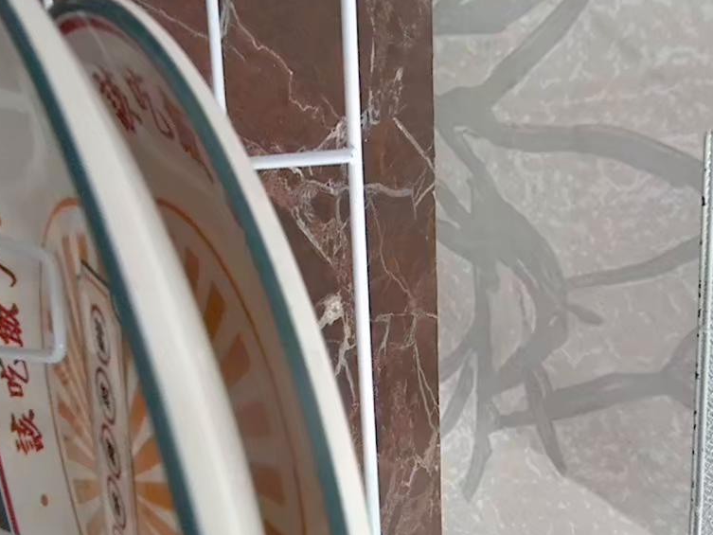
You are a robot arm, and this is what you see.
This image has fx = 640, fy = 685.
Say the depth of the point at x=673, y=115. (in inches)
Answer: roughly 21.8 in
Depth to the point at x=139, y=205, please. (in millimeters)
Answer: roughly 63 mm
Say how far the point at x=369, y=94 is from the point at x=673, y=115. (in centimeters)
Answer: roughly 25.9 cm
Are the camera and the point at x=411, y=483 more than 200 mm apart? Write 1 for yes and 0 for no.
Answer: 1
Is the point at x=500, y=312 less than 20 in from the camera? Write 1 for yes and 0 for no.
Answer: 0
